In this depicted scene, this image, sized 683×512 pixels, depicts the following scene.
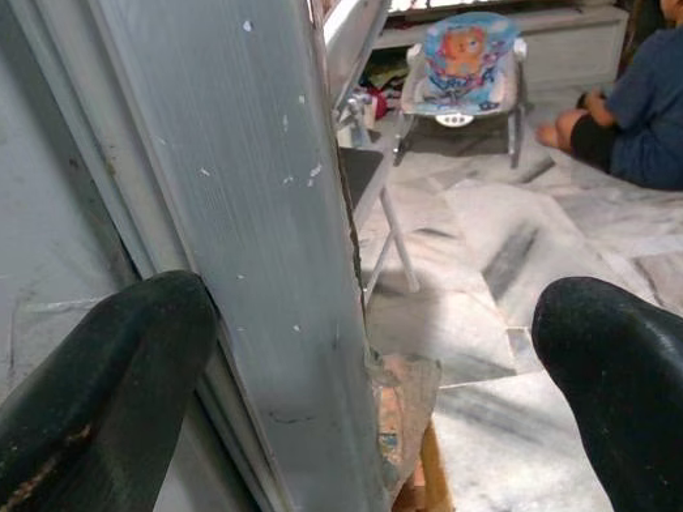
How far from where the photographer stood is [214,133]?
3.37 inches

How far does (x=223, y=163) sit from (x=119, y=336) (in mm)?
32

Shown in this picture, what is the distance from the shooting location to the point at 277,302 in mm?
108

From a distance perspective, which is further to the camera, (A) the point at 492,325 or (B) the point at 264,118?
(A) the point at 492,325

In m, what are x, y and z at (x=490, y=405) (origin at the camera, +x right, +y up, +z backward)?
(0.283, -0.286, -1.004)

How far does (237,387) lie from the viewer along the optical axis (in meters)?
0.129

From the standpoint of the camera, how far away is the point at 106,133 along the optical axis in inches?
3.43

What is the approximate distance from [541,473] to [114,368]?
969mm

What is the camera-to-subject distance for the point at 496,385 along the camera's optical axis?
1035 millimetres

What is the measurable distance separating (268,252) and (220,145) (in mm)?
21

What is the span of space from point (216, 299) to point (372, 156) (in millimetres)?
967

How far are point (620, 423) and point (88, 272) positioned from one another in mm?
91

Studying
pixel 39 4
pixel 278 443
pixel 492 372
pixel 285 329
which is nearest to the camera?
pixel 39 4

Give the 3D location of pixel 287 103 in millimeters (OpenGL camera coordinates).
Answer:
(-8, 23, -81)

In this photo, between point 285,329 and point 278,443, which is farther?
point 278,443

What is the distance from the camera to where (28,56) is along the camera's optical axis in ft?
0.263

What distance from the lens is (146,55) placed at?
0.080m

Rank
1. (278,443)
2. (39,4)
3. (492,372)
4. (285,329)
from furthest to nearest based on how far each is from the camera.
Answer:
1. (492,372)
2. (278,443)
3. (285,329)
4. (39,4)

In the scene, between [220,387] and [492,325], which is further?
[492,325]

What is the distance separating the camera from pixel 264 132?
83 millimetres

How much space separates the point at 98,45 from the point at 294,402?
89 millimetres

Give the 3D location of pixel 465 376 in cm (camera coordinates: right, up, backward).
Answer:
(24.9, -24.4, -106.3)

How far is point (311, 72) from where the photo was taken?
84 millimetres
